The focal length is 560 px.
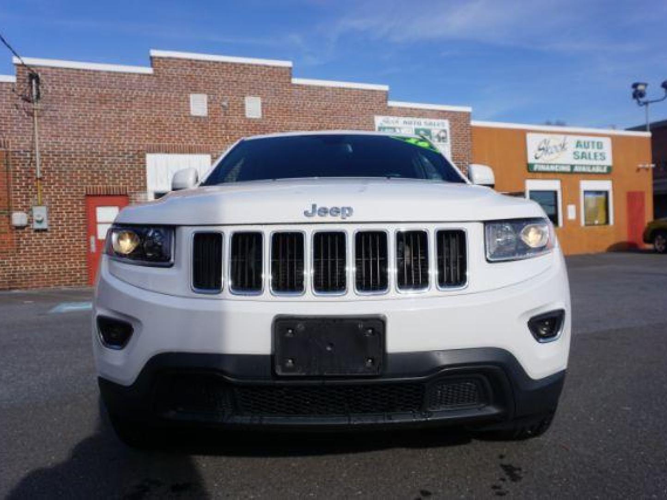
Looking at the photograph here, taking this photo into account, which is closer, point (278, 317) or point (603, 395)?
point (278, 317)

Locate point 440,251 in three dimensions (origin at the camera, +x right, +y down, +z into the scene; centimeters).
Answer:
(43, 1, 221)

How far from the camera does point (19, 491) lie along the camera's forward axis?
2.35 metres

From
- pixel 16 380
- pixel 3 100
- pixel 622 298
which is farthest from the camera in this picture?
pixel 3 100

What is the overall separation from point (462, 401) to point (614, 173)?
21.4m

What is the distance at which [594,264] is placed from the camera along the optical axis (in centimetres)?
1509

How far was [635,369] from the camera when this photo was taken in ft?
13.5

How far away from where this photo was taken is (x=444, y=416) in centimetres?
211

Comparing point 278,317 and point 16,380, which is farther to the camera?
point 16,380

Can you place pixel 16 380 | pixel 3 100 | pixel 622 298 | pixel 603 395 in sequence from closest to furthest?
pixel 603 395
pixel 16 380
pixel 622 298
pixel 3 100

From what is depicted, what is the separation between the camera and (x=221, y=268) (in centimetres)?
218

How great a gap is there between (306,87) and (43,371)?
12.1m

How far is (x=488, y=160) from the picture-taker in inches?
706

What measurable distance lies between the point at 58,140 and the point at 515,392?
42.9ft

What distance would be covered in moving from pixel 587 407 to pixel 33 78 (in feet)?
42.9

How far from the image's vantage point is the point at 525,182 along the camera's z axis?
18.8 m

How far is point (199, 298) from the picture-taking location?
7.03ft

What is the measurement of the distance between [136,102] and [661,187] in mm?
41878

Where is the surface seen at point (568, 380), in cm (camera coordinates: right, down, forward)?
(165, 91, 388)

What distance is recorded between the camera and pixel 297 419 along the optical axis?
6.80 ft

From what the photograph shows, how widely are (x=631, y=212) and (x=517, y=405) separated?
855 inches

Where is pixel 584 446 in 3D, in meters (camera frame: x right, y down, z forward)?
(1.22, 0.96, 2.70)

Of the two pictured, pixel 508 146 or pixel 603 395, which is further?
pixel 508 146
